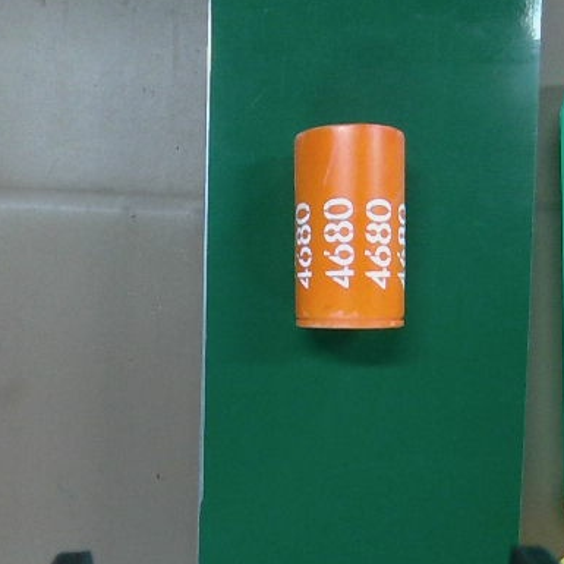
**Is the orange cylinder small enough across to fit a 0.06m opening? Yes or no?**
Yes.

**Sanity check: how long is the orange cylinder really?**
0.08m.

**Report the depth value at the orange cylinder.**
0.27m.

